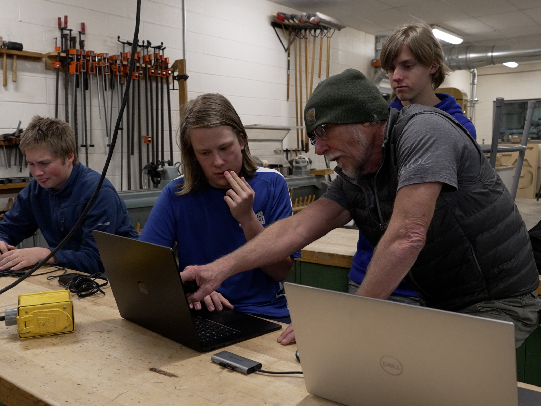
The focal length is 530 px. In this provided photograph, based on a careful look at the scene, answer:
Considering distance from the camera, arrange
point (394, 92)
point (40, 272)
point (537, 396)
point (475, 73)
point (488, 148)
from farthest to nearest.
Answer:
1. point (475, 73)
2. point (488, 148)
3. point (394, 92)
4. point (40, 272)
5. point (537, 396)

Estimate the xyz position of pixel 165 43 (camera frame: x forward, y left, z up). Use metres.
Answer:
(4.79, 0.95, 1.44)

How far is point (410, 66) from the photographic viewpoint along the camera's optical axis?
208 cm

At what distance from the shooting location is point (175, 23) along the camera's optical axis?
4.86 meters

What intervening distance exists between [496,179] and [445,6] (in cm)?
574

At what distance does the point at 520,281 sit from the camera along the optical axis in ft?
4.19

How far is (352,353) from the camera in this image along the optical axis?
31.1 inches

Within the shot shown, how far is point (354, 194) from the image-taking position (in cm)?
134

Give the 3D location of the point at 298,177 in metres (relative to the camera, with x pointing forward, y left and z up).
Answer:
(5.02, -0.26, 0.24)

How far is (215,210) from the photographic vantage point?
158 centimetres

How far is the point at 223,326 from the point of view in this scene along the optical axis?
125cm

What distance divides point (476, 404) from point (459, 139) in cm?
63

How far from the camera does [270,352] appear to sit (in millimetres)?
1096

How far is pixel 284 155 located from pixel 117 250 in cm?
491

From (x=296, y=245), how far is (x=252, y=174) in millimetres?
336

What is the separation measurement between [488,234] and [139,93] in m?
3.72

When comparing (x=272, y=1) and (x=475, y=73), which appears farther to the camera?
(x=475, y=73)

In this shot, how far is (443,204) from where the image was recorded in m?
1.19

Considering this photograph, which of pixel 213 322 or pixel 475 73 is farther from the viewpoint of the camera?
pixel 475 73

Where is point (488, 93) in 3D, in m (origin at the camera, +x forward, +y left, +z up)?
(10.68, -4.33, 2.17)

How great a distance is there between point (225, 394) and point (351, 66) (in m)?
7.01

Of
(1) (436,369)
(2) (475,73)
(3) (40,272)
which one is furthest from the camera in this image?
(2) (475,73)

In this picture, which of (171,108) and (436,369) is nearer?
(436,369)
